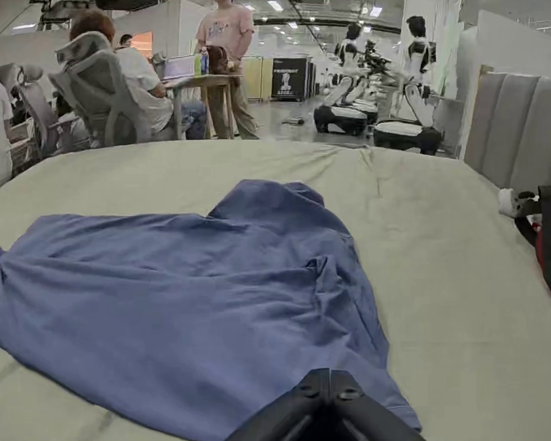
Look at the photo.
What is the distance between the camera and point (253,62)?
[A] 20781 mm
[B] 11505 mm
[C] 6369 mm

[C] 6369 mm

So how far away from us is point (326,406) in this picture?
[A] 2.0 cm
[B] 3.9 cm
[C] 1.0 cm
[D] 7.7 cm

[D] 7.7 cm

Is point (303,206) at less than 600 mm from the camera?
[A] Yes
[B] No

[A] Yes

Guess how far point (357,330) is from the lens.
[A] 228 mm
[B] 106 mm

[A] 228 mm

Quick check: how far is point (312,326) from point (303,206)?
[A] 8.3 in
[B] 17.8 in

[A] 8.3 in

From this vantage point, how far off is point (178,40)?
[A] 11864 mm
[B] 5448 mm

[B] 5448 mm

